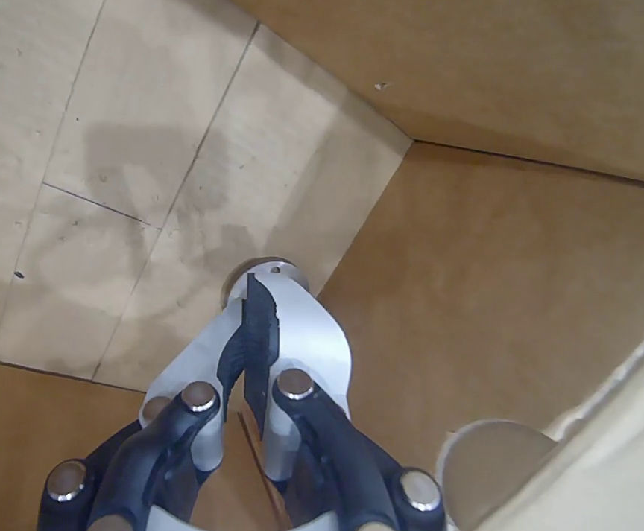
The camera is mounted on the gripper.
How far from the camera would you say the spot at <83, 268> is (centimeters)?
The z-distance from the camera to the spot at <83, 268> is 17.3 cm.
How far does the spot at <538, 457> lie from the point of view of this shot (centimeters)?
From the viewpoint of this photo, the spot at <538, 457> is 12.9 cm away.
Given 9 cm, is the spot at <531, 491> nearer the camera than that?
no
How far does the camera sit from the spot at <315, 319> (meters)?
Along the camera's viewing axis, the spot at <315, 319> is 0.100 m out.
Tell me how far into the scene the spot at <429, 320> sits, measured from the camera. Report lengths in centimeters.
The range from the camera to the spot at <429, 320> is 18.0 cm.
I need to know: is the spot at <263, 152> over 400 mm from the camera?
no
